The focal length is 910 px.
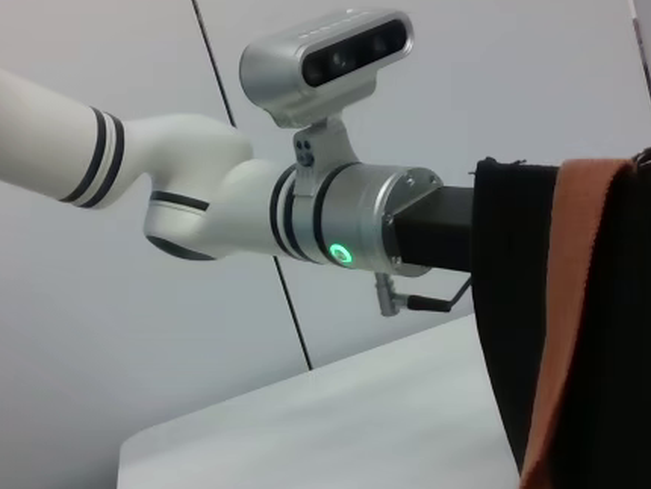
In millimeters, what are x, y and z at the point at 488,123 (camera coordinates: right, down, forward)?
(157, -117, 892)

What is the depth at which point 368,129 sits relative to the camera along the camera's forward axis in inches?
34.21

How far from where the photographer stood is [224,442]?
732mm

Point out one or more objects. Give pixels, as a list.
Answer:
- strap (545, 435)

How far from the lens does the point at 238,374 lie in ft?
2.860

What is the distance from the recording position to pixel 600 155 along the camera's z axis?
921mm

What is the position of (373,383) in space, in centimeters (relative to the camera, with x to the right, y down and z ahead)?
(4.0, 11.8, 77.0)

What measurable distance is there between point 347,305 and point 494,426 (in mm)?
298

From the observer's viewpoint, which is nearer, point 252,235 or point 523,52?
point 252,235

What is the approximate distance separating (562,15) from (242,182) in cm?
46.3

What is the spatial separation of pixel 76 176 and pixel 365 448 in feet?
0.886

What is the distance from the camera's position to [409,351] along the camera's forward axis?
2.713 ft

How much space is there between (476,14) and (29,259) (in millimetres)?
469

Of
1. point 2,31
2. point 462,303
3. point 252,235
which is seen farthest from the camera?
point 462,303

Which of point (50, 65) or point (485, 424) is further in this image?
point (50, 65)

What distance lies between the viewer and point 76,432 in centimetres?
84.6

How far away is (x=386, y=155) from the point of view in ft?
2.873

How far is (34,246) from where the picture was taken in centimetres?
81.9
